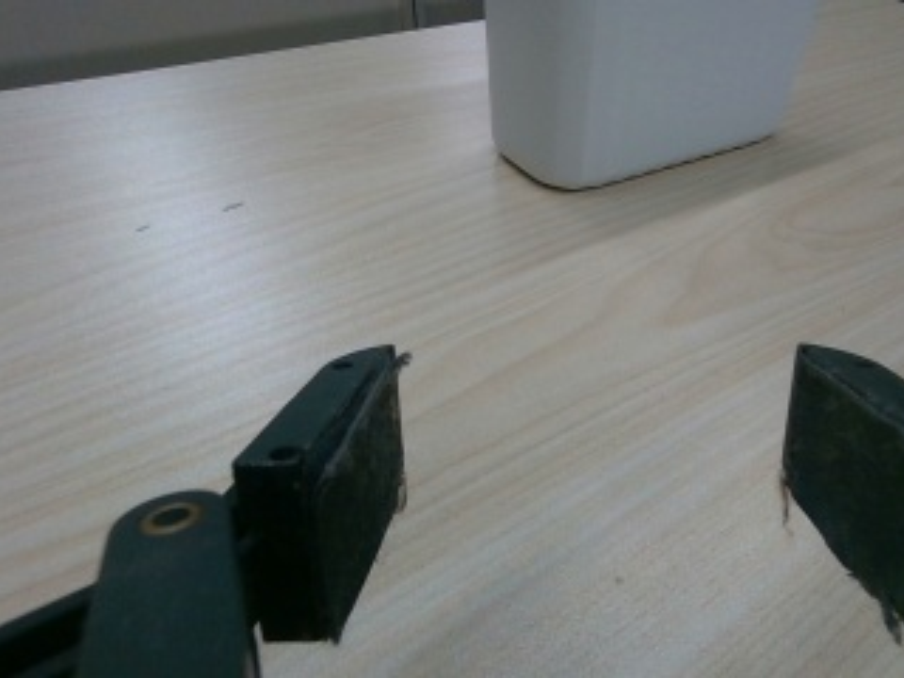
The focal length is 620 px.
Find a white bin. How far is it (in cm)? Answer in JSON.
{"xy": [642, 83], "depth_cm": 23.9}
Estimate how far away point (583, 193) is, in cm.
26.3
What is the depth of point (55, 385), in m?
0.17
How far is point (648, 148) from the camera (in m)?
0.26
